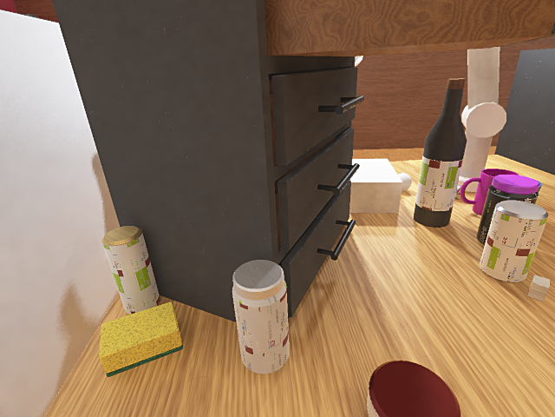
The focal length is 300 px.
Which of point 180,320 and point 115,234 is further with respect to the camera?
point 180,320

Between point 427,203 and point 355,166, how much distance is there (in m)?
0.251

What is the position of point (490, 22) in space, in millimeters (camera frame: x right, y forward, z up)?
(153, 219, 133)

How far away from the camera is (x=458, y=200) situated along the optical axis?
797 millimetres

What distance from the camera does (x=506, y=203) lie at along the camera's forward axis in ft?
1.604

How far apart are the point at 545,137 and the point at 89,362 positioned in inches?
50.33

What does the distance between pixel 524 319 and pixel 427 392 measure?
23.3 centimetres

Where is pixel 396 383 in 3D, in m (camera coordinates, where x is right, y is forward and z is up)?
(0.124, 0.317, -0.181)

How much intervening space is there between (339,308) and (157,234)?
0.295 m

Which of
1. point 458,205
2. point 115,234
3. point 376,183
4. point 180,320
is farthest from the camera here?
point 458,205

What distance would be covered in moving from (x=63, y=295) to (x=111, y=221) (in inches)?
10.14

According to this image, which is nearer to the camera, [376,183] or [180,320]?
[180,320]

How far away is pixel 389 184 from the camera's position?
2.346 feet

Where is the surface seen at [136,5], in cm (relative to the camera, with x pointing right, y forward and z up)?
(-14.3, 31.0, 20.6)

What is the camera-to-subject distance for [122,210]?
0.463m

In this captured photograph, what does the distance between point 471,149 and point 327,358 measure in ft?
2.345

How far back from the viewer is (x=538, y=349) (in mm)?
384

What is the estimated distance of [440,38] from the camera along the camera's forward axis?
9.24 inches

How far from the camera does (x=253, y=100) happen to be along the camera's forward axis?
295mm

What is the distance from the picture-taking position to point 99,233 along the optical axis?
769 millimetres

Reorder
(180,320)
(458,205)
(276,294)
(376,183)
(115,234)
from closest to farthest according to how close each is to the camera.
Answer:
(276,294)
(115,234)
(180,320)
(376,183)
(458,205)

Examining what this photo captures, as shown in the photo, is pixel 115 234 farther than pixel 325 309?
No

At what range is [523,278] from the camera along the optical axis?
493 millimetres
